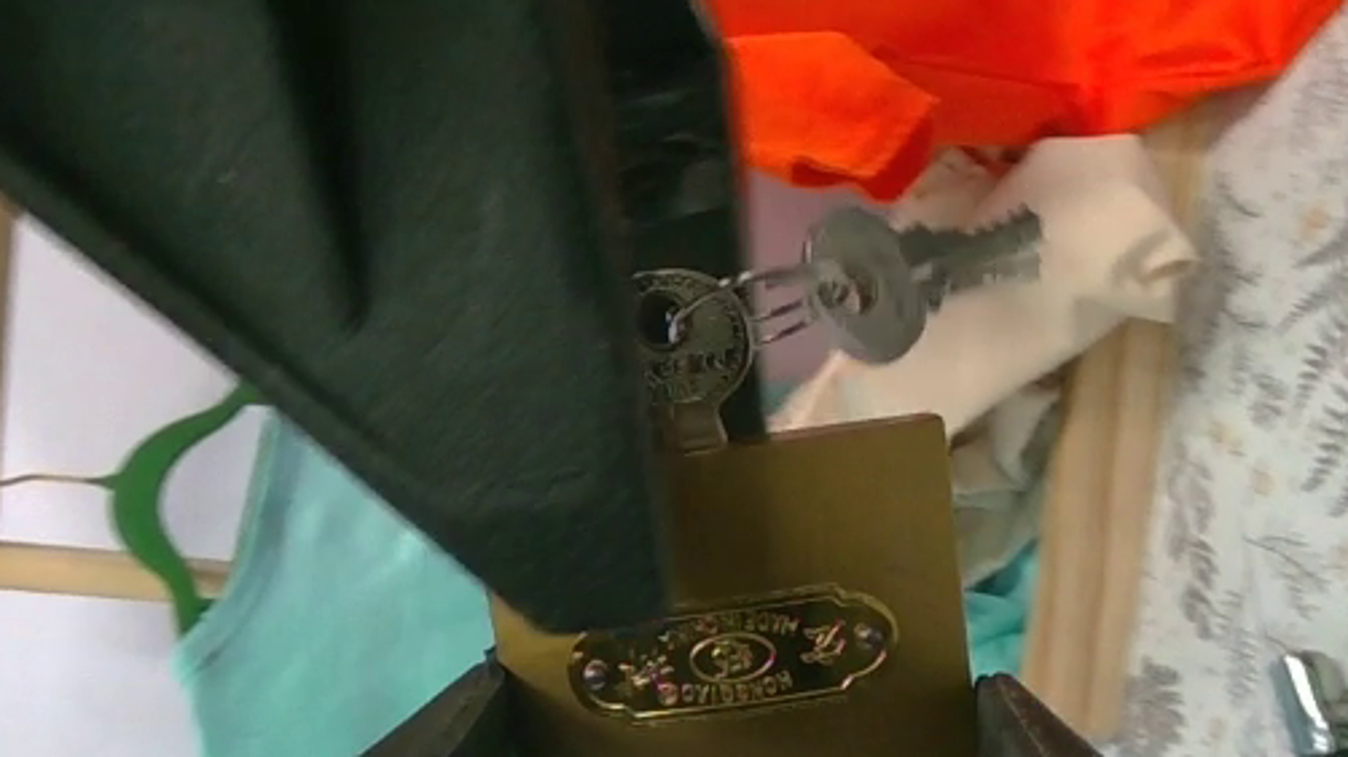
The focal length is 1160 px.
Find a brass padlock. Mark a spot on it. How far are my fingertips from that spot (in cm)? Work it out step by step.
Where the fingertips would meet: at (748, 689), depth ≈ 14.9 cm
Brass padlock: at (780, 704), depth ≈ 13.7 cm
Ahead = object depth - fingertip depth = 13.7 - 14.9 = -1.2 cm
Right of the fingertips ≈ 0.4 cm
Down from the fingertips ≈ 0.0 cm
Straight-line distance = √(ahead² + right² + down²) = √((-1.2)² + 0.4² + 0.0²) = 1.3 cm
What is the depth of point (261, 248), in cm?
9.4
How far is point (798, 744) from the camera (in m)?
0.138
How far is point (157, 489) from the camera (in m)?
0.559
